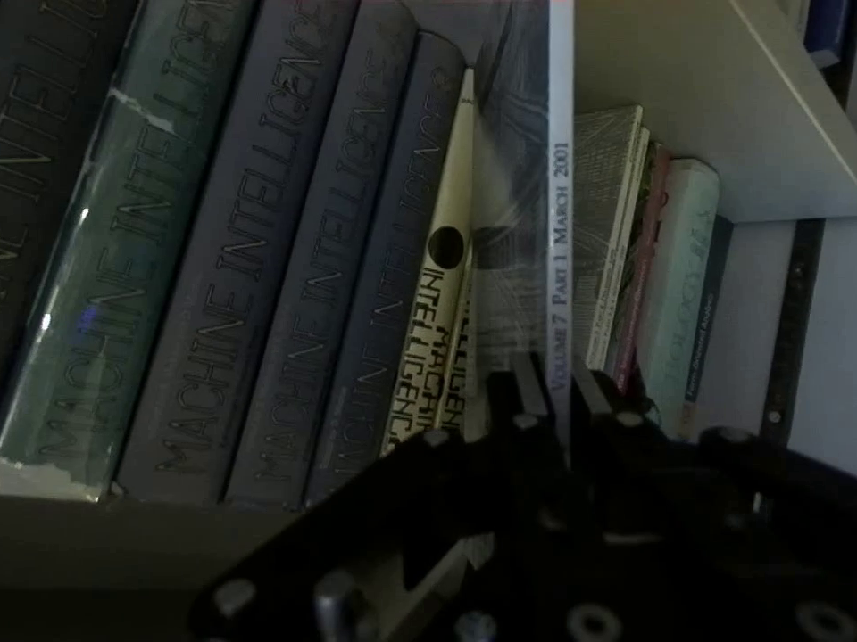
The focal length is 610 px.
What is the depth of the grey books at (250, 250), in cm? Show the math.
Actual size ≈ 4.1 cm
Edges: (192, 233), (286, 261)
Size in pixels = √((286 - 192)² + (261 - 233)²) = 98 px
Depth = focal length · actual size / size in pixels = 610 · 4.1 / 98 = 25.5 cm
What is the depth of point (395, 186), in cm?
30.8
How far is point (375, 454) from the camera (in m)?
0.312
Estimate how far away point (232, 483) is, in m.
0.261
